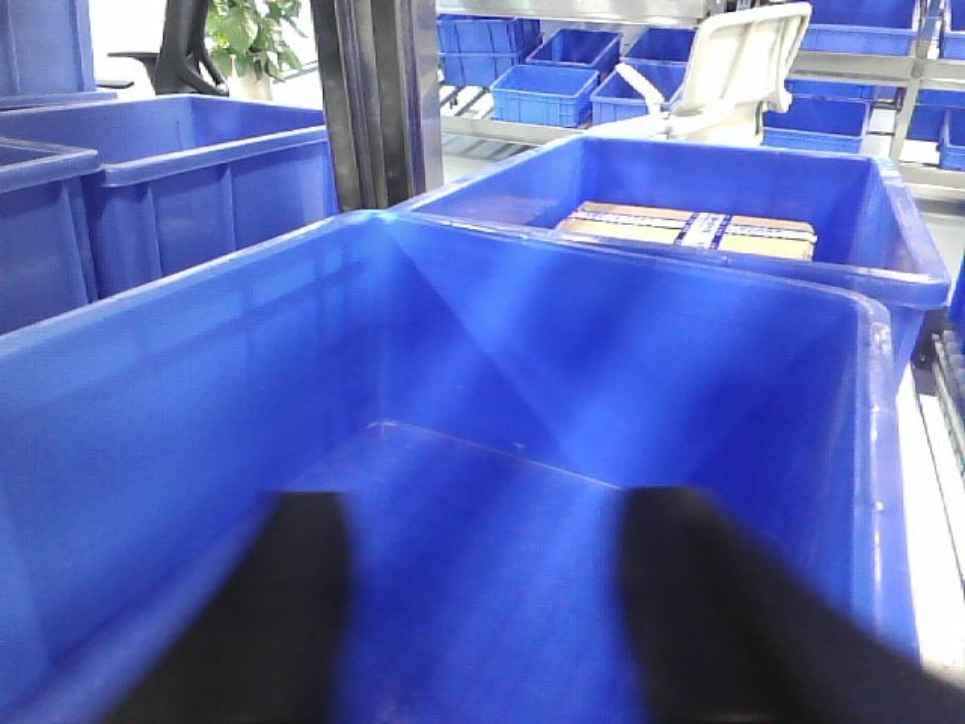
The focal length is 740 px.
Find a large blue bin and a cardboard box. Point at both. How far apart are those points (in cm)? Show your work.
Large blue bin: pixel (471, 380), depth ≈ 50.8 cm
Cardboard box: pixel (748, 234), depth ≈ 78.1 cm
Difference across the image ≈ 31.5 cm
Depth difference = 78.1 - 50.8 = 27.3 cm
Total distance = √(difference across the image² + depth difference²) = √(31.5² + 27.3²) = 41.7 cm
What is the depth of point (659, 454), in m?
0.47
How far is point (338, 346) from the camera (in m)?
0.47
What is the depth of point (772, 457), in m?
0.43
